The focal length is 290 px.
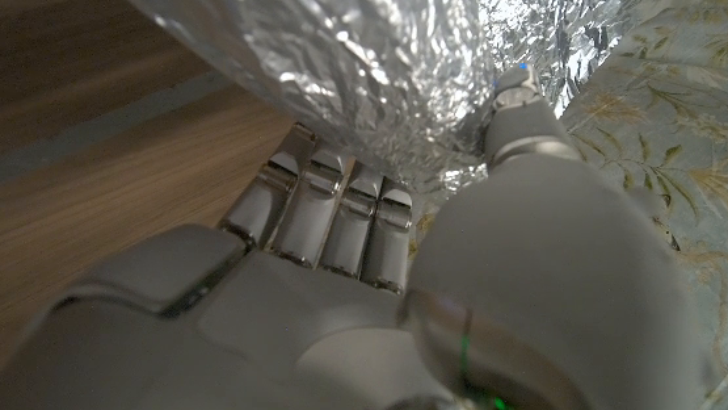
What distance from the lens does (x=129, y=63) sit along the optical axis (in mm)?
188

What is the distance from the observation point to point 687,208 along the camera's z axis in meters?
0.439

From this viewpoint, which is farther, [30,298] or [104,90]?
[30,298]

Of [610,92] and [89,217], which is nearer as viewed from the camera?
[89,217]

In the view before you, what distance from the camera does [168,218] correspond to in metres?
0.321

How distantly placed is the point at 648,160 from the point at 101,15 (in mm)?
689

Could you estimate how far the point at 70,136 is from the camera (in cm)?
19.9

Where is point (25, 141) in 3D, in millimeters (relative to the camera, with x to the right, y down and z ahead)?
(-222, -39, 185)

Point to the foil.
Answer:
(365, 34)

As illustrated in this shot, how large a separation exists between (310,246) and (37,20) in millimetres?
191

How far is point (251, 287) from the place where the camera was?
0.067m

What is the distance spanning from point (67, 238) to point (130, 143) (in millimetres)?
115

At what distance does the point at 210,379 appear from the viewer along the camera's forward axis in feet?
0.157

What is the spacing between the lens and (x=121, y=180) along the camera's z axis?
24.9 cm

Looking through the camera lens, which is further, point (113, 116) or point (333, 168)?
point (113, 116)

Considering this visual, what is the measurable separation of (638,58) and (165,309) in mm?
971

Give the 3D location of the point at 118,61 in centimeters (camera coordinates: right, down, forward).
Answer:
(-15.9, -8.6, 18.4)

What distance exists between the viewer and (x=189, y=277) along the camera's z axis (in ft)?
0.204
